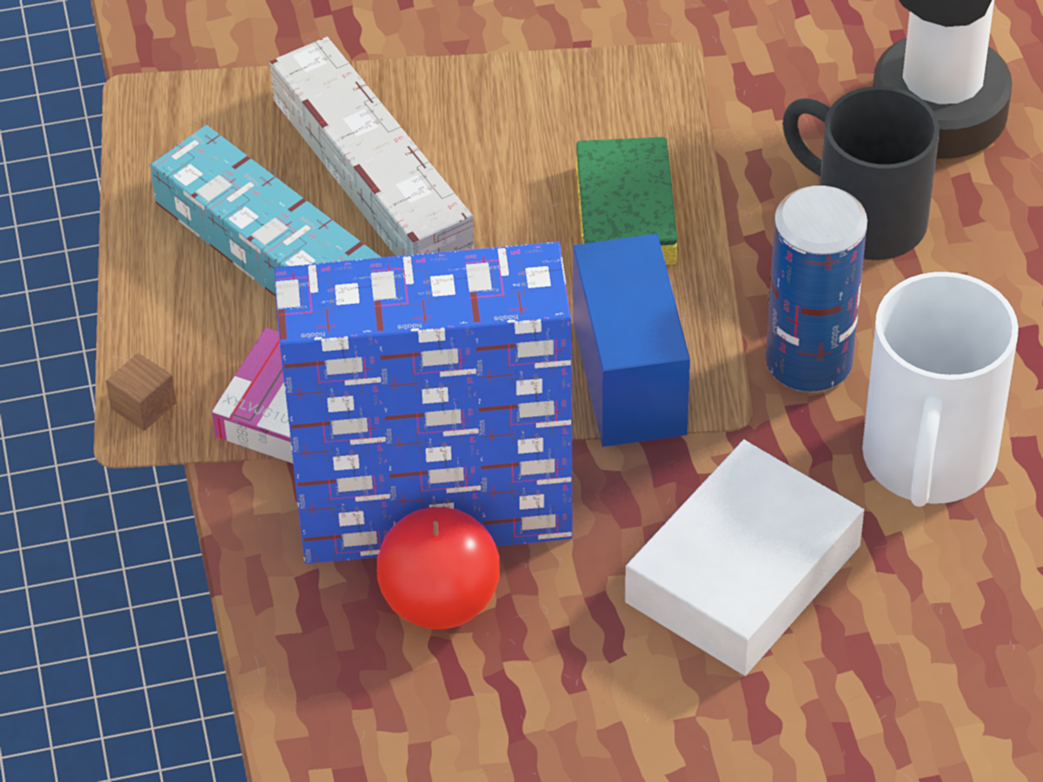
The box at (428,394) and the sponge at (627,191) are 1.0 feet apart.
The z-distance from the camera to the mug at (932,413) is 5.9 feet.
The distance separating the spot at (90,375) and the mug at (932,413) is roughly 4.4 feet.
